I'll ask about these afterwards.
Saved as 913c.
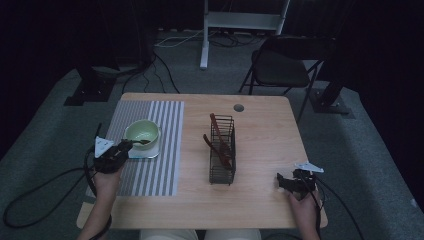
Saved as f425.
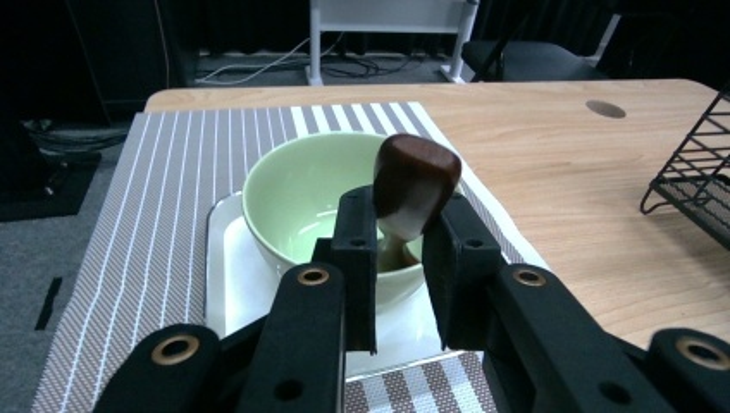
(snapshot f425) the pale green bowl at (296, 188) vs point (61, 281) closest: the pale green bowl at (296, 188)
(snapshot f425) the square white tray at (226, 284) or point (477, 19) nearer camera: the square white tray at (226, 284)
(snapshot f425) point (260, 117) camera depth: 389 mm
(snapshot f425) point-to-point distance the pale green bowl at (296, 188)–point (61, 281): 984 mm
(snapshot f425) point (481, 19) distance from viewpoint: 2064 mm
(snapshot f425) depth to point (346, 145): 249 mm
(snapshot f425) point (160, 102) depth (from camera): 397 mm
